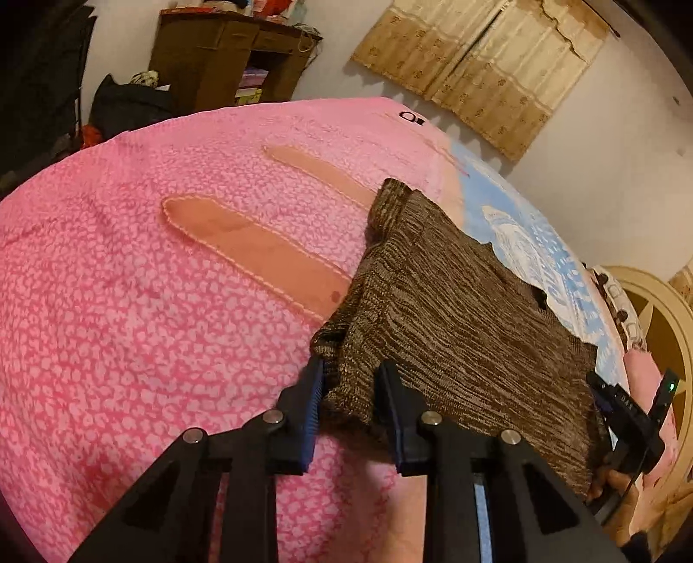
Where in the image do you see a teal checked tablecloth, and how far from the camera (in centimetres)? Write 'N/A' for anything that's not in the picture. N/A
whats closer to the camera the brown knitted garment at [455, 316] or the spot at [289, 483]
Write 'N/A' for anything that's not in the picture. spot at [289, 483]
